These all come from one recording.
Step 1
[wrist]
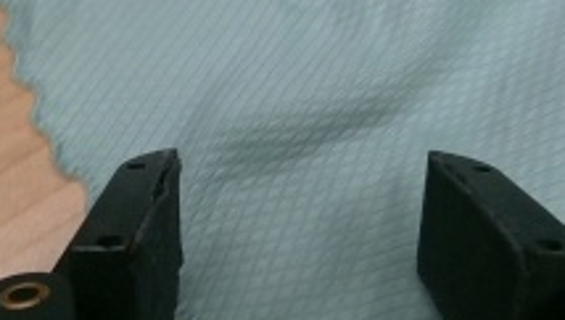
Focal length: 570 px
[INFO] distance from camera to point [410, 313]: 3.8 in
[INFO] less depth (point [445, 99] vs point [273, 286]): Point [273, 286]
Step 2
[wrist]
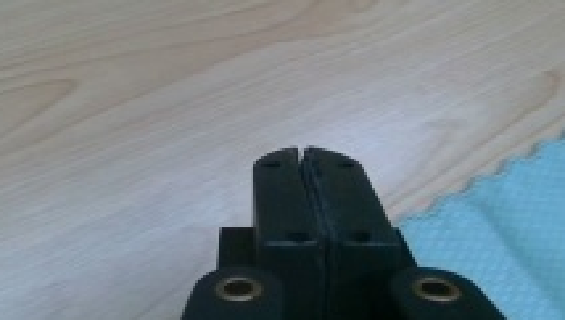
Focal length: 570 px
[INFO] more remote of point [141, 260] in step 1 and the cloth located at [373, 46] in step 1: The cloth located at [373, 46] in step 1
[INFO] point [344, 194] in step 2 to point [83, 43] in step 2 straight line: 4.9 in
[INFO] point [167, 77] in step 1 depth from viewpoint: 5.3 in
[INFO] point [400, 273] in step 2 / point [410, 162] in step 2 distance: 4.1 in
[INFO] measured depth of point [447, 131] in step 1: 4.8 in
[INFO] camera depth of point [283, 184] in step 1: 4.7 in
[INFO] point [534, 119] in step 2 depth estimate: 7.7 in
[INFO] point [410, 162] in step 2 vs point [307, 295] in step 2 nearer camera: Point [307, 295] in step 2
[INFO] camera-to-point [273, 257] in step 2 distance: 3.2 in
